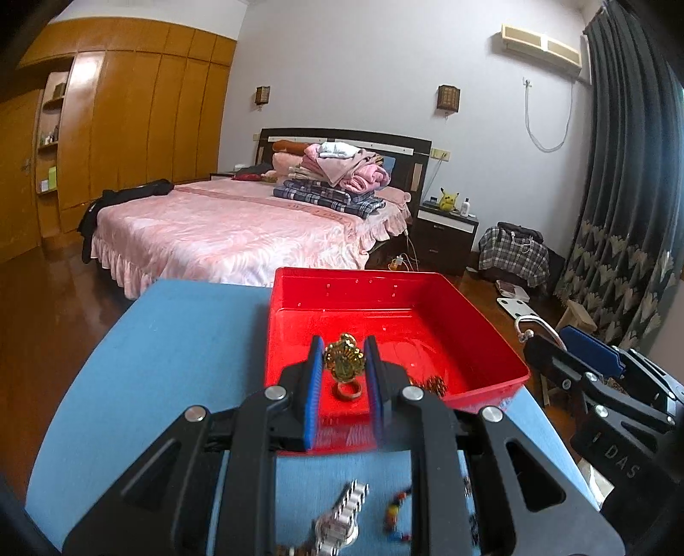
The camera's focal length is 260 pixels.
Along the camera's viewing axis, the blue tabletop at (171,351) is 0.26 m out.
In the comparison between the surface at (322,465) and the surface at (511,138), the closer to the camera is the surface at (322,465).
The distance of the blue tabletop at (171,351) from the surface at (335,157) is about 1.26 m.
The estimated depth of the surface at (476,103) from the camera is 1.71 m.
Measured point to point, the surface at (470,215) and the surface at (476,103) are 1.06 m apart.
